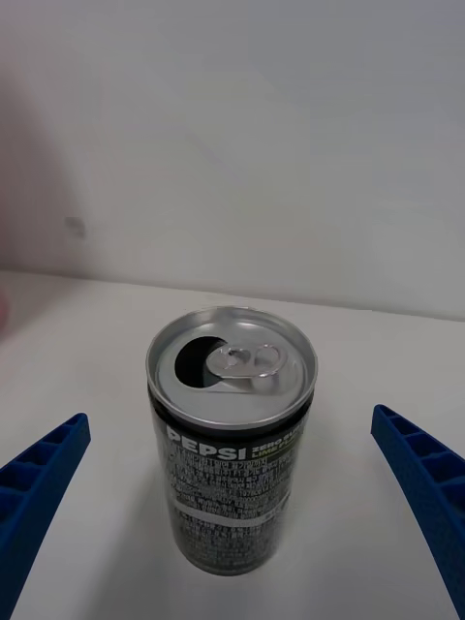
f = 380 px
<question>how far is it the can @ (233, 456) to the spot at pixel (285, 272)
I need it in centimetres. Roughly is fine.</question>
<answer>23 cm</answer>
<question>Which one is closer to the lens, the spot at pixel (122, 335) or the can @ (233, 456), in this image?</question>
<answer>the can @ (233, 456)</answer>
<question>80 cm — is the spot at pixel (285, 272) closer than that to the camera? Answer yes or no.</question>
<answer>yes</answer>
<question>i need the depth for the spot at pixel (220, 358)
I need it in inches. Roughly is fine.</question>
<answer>5 in</answer>
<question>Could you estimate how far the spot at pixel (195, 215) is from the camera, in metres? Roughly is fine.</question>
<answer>0.30 m</answer>
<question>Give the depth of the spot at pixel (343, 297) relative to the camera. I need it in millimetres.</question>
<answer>316 mm</answer>
